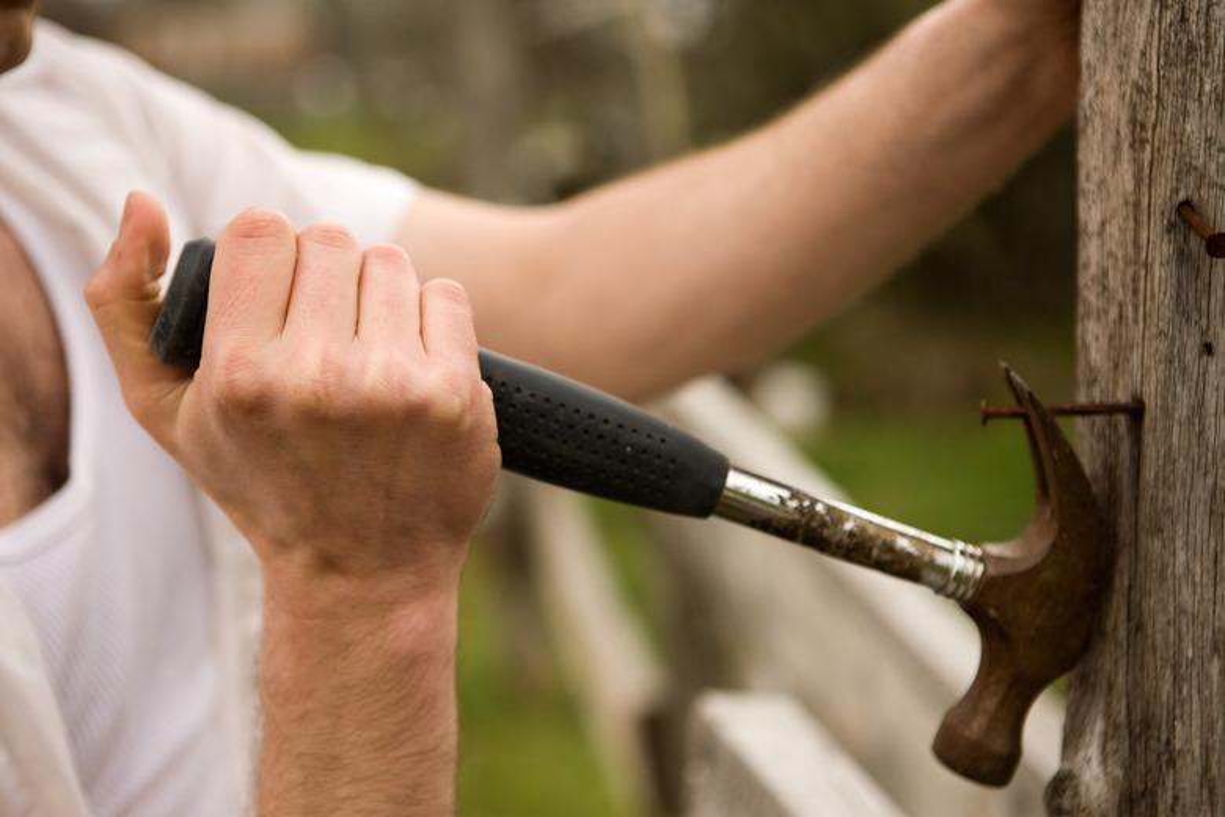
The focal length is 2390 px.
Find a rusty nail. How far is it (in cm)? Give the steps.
Position in the image: (1065, 410)
Edge pixels: (979, 412), (1144, 409)
Size in pixels = sqrt((1144 - 979)^2 + (412 - 409)^2) = 165 px
Real size ≈ 5.0 cm
Depth = focal length * real size / size in pixels = 2390 * 5.0 / 165 = 72.4 cm
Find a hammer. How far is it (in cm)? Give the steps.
Position in the image: (699, 483)
Edge pixels: (173, 286), (1092, 624)
Size in pixels = sqrt((1092 - 173)^2 + (624 - 286)^2) = 979 px
Real size ≈ 30.6 cm
Depth = focal length * real size / size in pixels = 2390 * 30.6 / 979 = 74.7 cm
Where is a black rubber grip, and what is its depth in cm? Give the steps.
Position in the image: (526, 418)
Edge pixels: (168, 296), (720, 484)
Size in pixels = sqrt((720 - 168)^2 + (484 - 296)^2) = 583 px
Real size ≈ 18.2 cm
Depth = focal length * real size / size in pixels = 2390 * 18.2 / 583 = 74.6 cm
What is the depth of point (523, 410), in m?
0.740
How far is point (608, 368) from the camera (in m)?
0.994
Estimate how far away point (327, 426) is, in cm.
68.2
